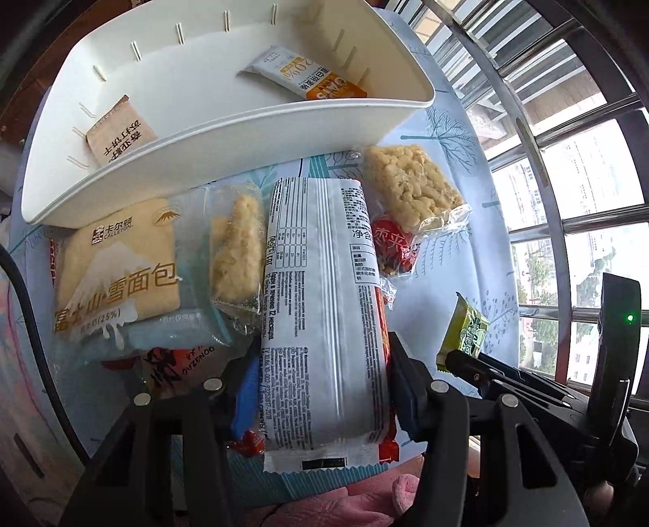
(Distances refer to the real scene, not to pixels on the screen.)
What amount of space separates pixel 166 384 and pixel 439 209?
0.209m

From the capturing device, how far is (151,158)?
0.349 feet

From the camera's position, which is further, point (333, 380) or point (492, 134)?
point (492, 134)

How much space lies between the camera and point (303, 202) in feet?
0.439

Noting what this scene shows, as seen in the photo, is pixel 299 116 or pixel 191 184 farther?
pixel 191 184

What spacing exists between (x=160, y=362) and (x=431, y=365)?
0.235m

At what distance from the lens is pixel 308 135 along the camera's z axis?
0.155 meters

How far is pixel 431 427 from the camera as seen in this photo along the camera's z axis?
61mm

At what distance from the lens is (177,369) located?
108 mm

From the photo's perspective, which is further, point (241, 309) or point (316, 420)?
point (241, 309)

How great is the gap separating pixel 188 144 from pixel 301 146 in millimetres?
89

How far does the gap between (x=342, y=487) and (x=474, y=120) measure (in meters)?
1.703

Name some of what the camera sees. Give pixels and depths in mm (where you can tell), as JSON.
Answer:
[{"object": "long white-backed cracker packet", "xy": [321, 304], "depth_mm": 107}, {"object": "brown packet", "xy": [120, 134]}, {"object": "white-orange bar", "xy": [308, 77], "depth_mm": 183}, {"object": "white bin", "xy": [243, 134], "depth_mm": 126}, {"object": "bread packet", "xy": [118, 276], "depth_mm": 114}, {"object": "crumbly cake", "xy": [237, 251], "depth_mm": 116}]

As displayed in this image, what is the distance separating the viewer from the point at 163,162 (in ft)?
0.385

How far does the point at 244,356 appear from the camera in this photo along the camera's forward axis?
0.304 ft

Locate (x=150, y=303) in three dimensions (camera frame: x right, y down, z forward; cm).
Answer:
(-9.4, 1.5, 11.2)

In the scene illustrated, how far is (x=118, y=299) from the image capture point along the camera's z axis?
0.105 m

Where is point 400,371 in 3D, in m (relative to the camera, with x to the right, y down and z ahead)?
(0.029, 0.037, 0.086)
